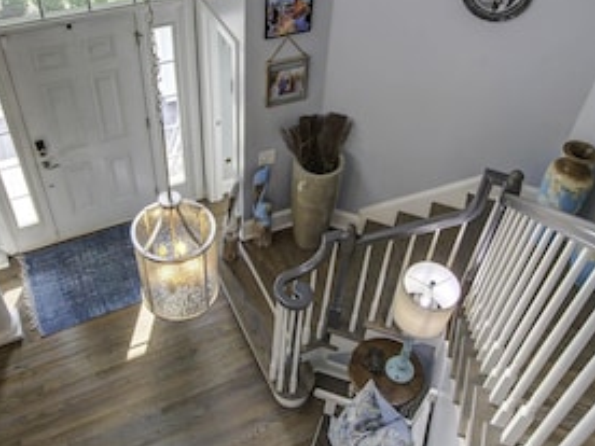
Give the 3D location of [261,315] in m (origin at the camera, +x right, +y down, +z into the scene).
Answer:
(-0.26, 0.67, 4.41)

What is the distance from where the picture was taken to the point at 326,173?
14.1 ft

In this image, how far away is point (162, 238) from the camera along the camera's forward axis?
223cm

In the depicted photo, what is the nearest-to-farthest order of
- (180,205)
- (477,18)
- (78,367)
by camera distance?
(180,205), (477,18), (78,367)

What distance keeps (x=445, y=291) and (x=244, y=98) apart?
6.37ft

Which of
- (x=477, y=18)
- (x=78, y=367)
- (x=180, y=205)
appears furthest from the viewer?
(x=78, y=367)

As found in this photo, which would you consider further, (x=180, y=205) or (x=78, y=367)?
(x=78, y=367)

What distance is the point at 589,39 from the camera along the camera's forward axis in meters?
3.42

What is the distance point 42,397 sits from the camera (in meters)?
4.02

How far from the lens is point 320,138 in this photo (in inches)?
166

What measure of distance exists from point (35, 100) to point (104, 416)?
7.48 ft

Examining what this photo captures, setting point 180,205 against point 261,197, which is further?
point 261,197

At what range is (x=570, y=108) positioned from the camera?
3.73 m

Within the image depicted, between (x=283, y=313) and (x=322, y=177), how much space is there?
1132mm

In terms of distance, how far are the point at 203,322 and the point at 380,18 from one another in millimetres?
2515

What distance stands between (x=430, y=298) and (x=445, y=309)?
0.09 m

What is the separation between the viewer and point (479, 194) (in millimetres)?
3017

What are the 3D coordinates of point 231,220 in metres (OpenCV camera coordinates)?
(-0.54, -0.04, 4.83)

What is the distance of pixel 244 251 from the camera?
4.77 meters

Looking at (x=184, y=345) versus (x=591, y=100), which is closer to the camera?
(x=591, y=100)

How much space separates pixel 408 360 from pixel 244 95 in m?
2.00

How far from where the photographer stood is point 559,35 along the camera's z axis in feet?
11.4

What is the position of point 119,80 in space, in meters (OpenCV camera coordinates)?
(-1.39, -1.13, 4.48)
